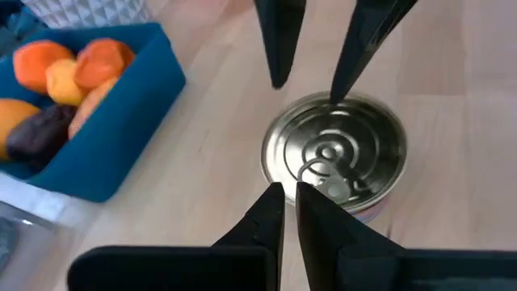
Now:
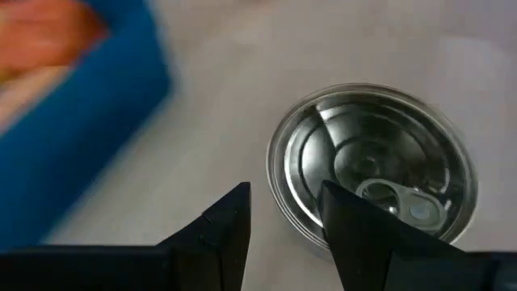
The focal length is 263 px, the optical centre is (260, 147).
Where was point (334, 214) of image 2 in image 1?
on the gripper
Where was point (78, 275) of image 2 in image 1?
on the gripper
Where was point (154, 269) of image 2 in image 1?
on the gripper
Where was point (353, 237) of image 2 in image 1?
on the gripper
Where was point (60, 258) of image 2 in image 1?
on the gripper
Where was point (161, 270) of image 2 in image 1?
on the gripper
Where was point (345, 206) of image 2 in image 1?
on the gripper
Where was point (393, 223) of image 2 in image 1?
on the gripper
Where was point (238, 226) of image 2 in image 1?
on the gripper
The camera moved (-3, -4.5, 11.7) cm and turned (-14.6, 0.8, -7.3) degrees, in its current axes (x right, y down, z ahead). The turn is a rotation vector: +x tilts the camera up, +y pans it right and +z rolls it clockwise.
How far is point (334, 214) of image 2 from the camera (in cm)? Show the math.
Match in image 1: it moves with the camera, so can't triangulate
Depth by eye ≈ 9.3 cm
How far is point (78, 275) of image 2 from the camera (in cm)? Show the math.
Match in image 1: it moves with the camera, so can't triangulate
Depth by eye ≈ 3.7 cm
